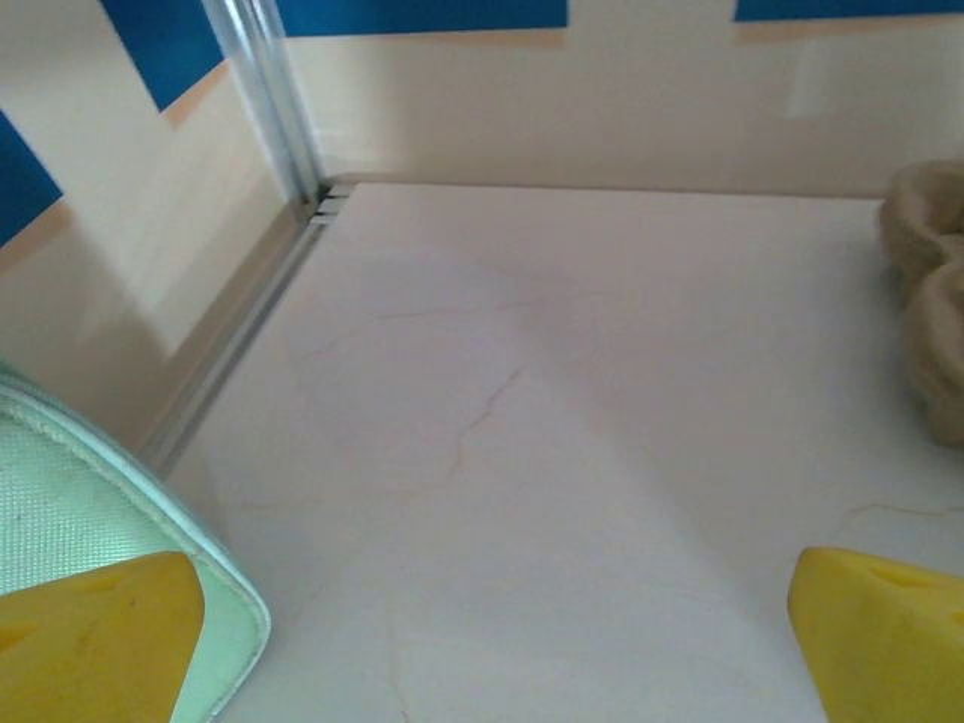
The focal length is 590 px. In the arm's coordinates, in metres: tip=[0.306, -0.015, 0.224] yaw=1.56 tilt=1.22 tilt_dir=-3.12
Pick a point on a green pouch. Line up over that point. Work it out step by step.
Green pouch: at (89, 512)
Going straight down, the gripper lands: below the picture
Error right in the picture ≈ -0.126 m
Error up in the picture ≈ 0.049 m
Picture right, in the arm's axes = (cos(yaw), sin(yaw)) = (cos(1.56), sin(1.56)) = (0.011, 1.000)
Picture up, in the arm's axes = (-sin(yaw), cos(yaw)) = (-1.000, 0.011)
Move = error right · picture right + error up · picture up = -0.126 · (0.011, 1.000) + 0.049 · (-1.000, 0.011) = (-0.050, -0.125) m
Goal = tip + move = (0.306, -0.015) + (-0.050, -0.125) = (0.256, -0.140) m
Length of the move = √((-0.050)² + (-0.125)²) = 0.135 m
Lined up to begin with (within 0.02 m)? 0.135 ≥ 0.02, so no
